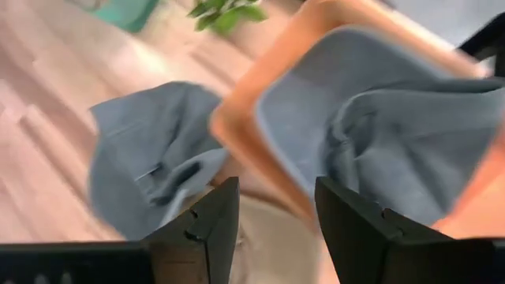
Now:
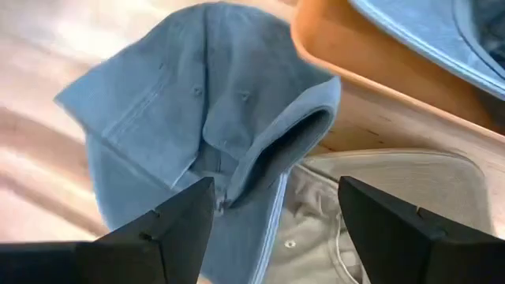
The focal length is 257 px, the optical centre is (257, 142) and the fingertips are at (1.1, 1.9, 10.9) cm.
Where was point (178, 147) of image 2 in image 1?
[146, 158]
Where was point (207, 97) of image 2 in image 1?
[175, 135]
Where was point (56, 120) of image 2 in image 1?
[86, 118]
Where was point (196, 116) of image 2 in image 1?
[163, 144]
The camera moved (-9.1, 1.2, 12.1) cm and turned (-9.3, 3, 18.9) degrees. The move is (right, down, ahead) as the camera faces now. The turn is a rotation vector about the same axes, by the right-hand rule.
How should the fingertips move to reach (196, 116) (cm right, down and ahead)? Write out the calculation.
Same point in image 1: (163, 144)
Lens distortion: small
Corrected for the turn = (163, 144) rotated by (9.3, -3, -18.9) degrees = (146, 136)
Disparity in x = 146 - 196 = -50 px
Pixels from centre = 146 - 257 = -111 px
Depth = (focal length × move right - pixels from centre × move ahead) / disparity = (257 × (-9.1) - (-111) × 12.1) / (-50) = (-2338.7 - (-1343.1)) / (-50) = -995.6 / (-50) = 19.9 cm
Right of the camera = (x - centre x) × depth / focal length = (196 - 257) × 19.9 / 257 = -4.7 cm
Down from the camera = (y - centre y) × depth / focal length = (116 - 142) × 19.9 / 257 = -2.0 cm
Offset = (right, down, depth) - fingertips = (-4.7, -2.0, 19.9) - (1.1, 1.9, 10.9) = (-5.8, -3.9, 9.0) cm
Would closing now pinch that exact spot? no
